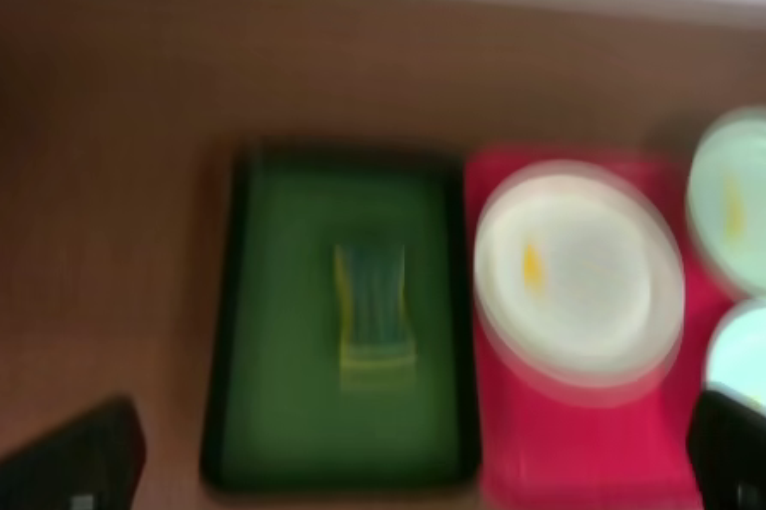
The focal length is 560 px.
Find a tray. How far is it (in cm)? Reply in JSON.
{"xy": [309, 435], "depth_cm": 40.3}
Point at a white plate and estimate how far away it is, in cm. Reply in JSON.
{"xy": [580, 283], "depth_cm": 48.9}
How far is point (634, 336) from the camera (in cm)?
47.4
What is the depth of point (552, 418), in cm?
43.5
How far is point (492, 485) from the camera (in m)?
0.407
